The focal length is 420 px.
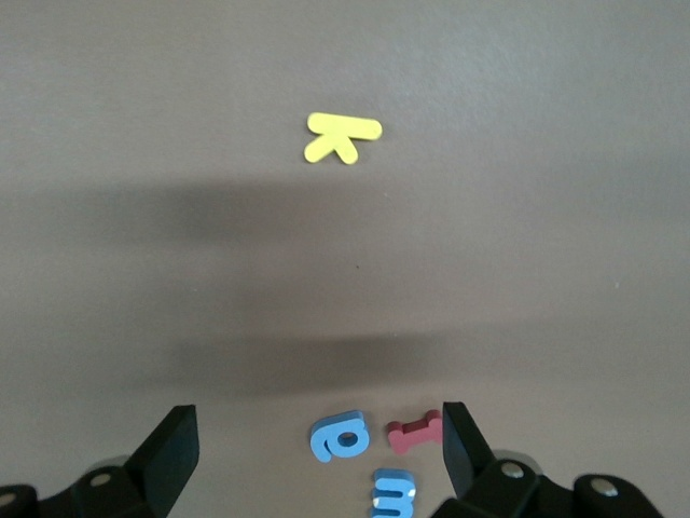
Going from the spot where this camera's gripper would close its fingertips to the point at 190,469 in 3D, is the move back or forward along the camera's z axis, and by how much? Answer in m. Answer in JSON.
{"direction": "back", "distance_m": 0.022}

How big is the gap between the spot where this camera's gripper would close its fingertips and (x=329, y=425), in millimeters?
73

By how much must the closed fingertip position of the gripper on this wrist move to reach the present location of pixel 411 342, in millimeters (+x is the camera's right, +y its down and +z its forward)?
(45, -16, 61)

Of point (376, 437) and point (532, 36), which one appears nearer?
point (532, 36)

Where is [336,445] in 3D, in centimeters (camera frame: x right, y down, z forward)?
(-0.6, 10.3, 23.2)

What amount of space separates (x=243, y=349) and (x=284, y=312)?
0.102 feet

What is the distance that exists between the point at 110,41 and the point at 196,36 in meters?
0.04

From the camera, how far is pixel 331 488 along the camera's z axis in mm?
249

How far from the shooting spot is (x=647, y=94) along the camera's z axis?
192 mm

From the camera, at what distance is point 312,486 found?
0.25 m

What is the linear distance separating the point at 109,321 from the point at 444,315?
178 mm

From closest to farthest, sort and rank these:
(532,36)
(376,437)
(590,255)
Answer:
1. (532,36)
2. (590,255)
3. (376,437)

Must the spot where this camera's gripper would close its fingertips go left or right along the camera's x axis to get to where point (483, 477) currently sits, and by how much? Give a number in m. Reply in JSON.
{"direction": "right", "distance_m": 0.045}

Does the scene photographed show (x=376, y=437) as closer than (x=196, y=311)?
No

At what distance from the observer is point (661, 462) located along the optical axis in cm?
24.5

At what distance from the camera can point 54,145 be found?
0.645ft

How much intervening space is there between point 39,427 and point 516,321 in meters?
0.28

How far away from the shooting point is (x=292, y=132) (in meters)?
0.20

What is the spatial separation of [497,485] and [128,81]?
213mm

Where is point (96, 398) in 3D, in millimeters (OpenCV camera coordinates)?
(-141, 77, 232)

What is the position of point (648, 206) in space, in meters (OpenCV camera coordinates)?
(0.150, -0.027, 0.206)

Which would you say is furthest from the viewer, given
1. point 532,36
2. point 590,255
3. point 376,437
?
point 376,437

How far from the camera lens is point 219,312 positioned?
0.22m

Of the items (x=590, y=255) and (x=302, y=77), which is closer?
(x=302, y=77)

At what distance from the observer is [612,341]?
0.23m

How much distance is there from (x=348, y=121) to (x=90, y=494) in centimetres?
16.1

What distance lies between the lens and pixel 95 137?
0.20 metres
